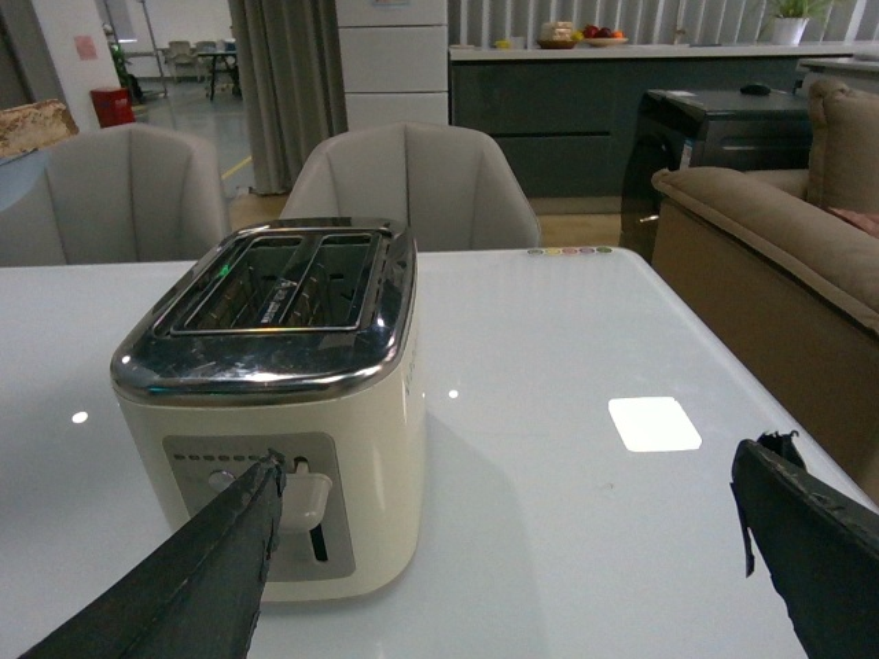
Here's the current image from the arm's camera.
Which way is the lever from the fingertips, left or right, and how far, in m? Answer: Left by 0.070 meters
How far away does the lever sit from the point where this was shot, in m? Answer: Approximately 0.256 meters
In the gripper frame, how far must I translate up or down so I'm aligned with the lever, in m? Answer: Down by 0.123 meters
